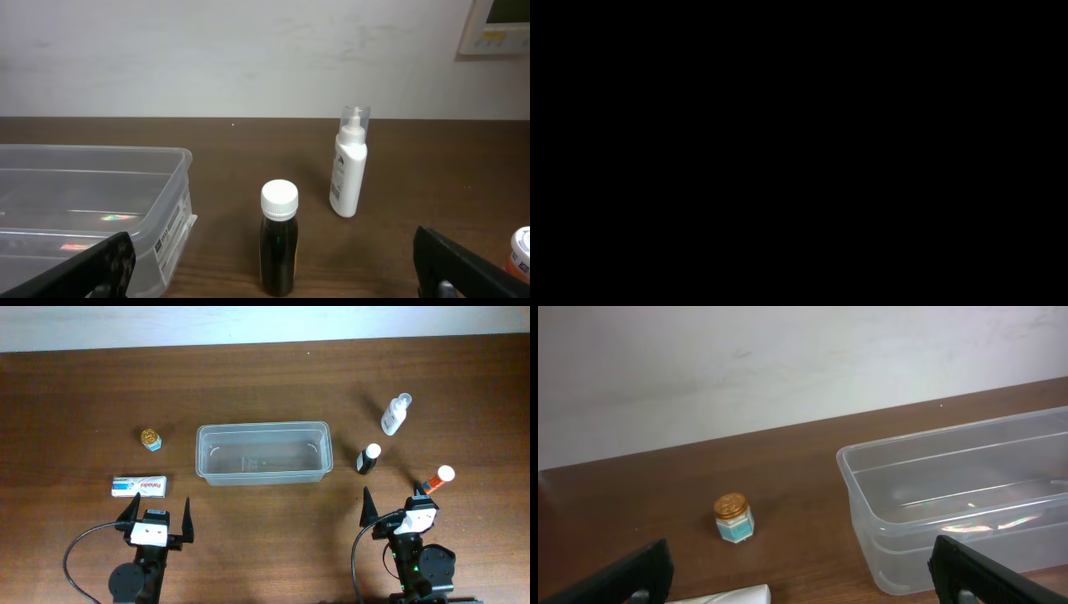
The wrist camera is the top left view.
* **the white cap at <280, 198> left/right of gripper:** right
* **measured fingertip distance to the white spray bottle at <349, 164>:** 226 mm
* **fingertips to the white cap at <280, 198> along approach axis:** 99 mm
